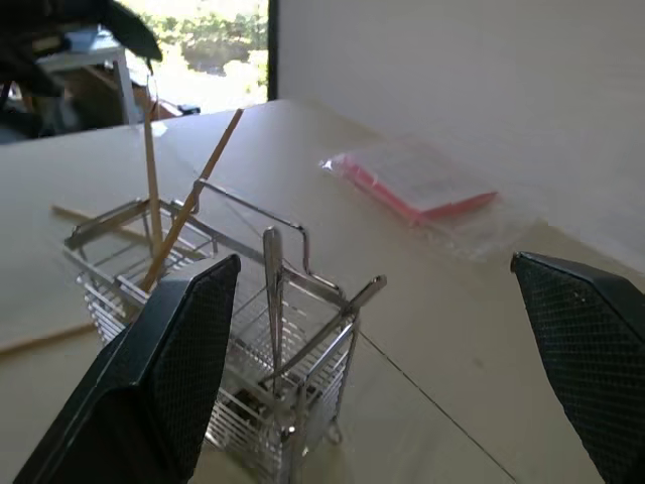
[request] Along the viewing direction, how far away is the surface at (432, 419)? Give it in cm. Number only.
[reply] 35.3
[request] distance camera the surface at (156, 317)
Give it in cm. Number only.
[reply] 6.7
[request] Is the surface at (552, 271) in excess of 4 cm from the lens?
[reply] Yes.
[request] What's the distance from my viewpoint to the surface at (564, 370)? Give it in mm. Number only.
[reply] 79
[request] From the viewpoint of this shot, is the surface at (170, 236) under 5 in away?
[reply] No.
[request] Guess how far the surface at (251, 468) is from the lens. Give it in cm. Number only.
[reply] 30.2
